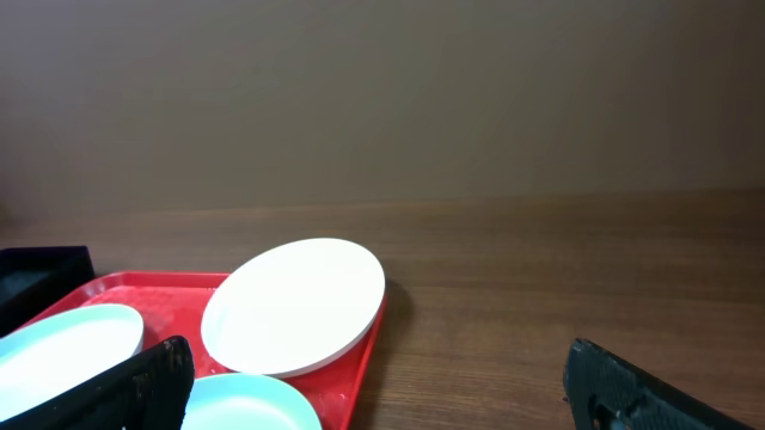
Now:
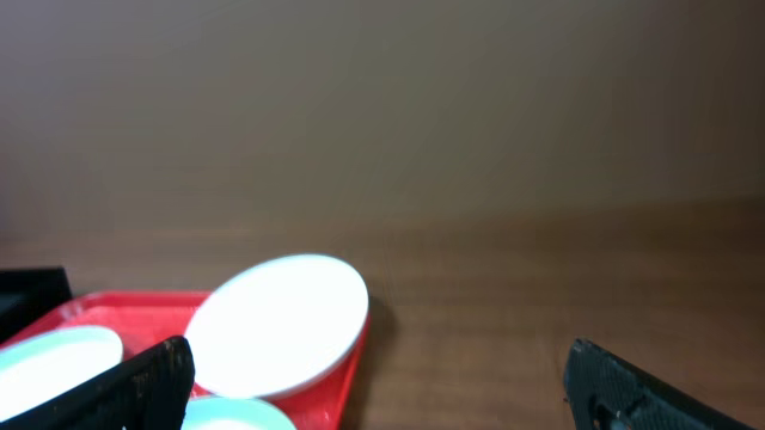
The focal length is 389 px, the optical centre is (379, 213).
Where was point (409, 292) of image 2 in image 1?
[425, 275]
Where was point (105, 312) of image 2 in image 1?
[127, 290]
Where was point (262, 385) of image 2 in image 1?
[278, 362]
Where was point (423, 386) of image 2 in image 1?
[439, 369]
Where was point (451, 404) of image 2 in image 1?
[467, 387]
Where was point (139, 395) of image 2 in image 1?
on the gripper
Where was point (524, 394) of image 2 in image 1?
[541, 379]
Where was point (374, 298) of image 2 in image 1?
[391, 280]
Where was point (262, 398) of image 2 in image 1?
[277, 376]
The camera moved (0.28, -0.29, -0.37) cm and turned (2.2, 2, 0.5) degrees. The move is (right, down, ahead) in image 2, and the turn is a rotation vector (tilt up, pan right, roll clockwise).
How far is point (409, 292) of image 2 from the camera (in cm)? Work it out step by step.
In image 1: (425, 275)
Lens distortion: small
With the camera's turn undone = (425, 275) rotated by (-2.2, -2, -0.5) degrees = (412, 290)
Shift in x = 412 − 409 = 3 px, too small to triangulate
Depth by eye ≈ 44.4 cm
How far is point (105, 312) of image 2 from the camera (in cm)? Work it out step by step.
In image 1: (127, 290)
Lens distortion: small
With the camera's turn undone = (127, 290) rotated by (-2.2, -2, -0.5) degrees = (106, 310)
Shift in y = 310 − 312 = -2 px, too small to triangulate
Depth by eye ≈ 48.1 cm
